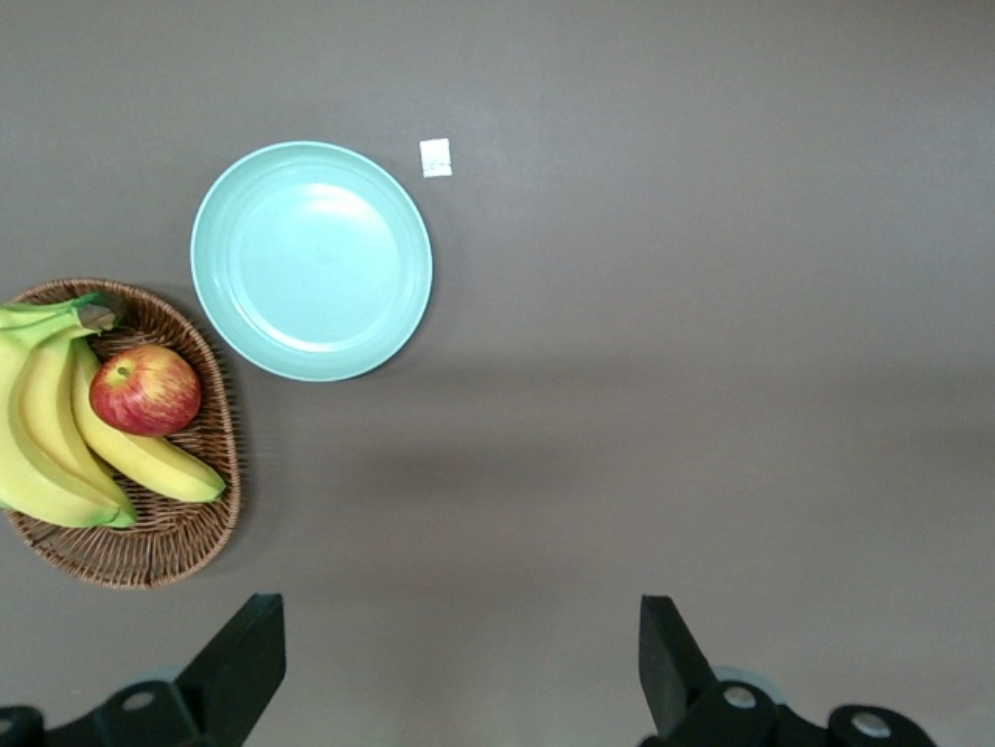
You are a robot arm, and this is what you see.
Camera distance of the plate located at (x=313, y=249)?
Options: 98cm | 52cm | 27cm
52cm
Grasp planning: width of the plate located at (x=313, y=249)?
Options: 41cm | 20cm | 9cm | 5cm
20cm
